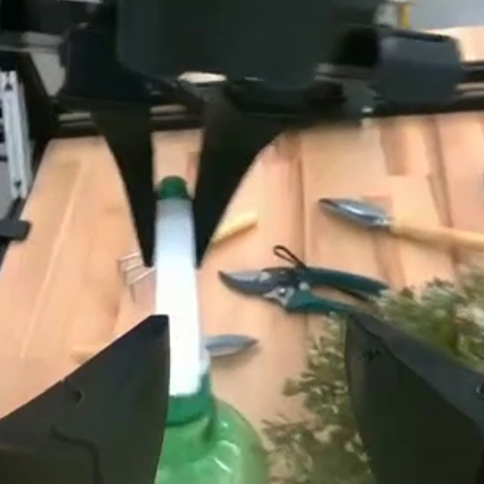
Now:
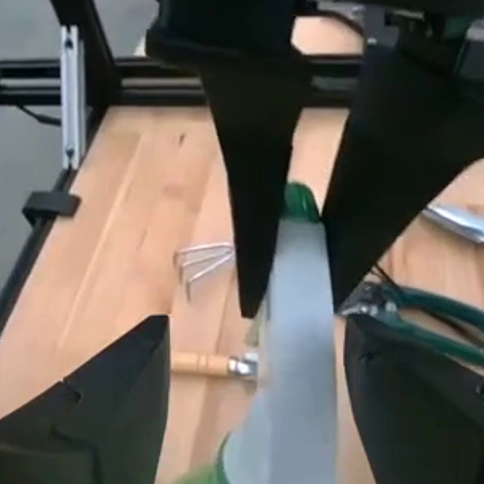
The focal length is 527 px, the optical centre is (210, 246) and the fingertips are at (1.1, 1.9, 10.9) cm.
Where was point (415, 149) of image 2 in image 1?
[238, 148]
